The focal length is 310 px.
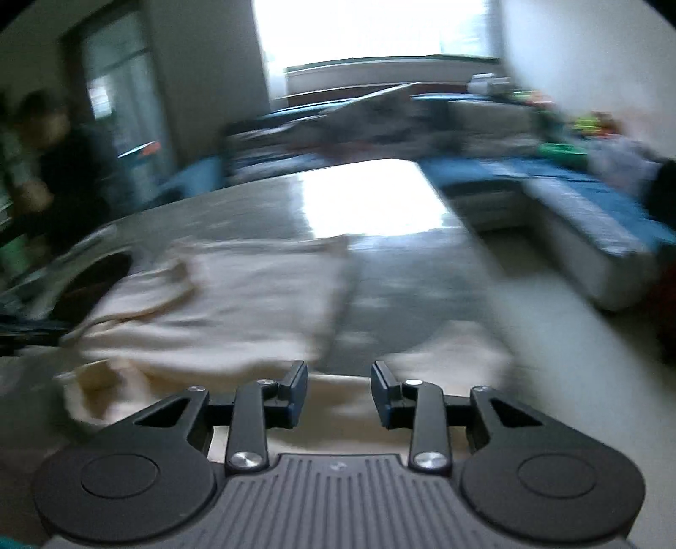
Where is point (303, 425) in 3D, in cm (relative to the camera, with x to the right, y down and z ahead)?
(-2.2, 8.1, 18.3)

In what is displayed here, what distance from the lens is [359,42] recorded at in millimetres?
2061

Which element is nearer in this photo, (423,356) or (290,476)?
(290,476)

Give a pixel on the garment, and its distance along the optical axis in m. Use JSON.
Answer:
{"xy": [237, 304], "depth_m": 0.312}

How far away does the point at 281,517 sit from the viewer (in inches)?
1.64

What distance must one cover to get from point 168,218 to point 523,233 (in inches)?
65.98

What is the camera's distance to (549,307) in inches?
43.34

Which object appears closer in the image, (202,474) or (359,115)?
(202,474)

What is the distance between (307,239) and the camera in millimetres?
418

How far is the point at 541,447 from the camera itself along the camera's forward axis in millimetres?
53

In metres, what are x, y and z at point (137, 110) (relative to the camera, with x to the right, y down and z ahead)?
(-2.596, -2.383, 2.913)

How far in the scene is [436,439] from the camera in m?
0.064

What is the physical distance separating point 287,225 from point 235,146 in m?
1.610

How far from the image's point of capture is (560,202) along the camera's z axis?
1.131m

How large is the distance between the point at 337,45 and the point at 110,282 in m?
2.715

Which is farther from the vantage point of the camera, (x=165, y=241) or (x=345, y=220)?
(x=165, y=241)

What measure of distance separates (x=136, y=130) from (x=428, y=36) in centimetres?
359.5

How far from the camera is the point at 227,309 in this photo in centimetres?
30.8

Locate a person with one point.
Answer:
(46, 148)
